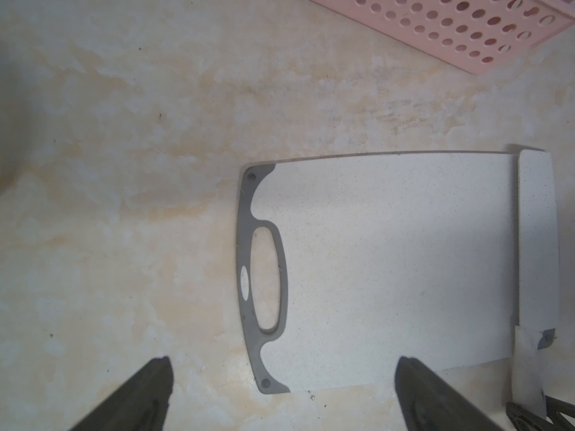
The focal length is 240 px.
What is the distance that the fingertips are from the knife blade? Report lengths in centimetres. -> My estimate: 33.2 cm.
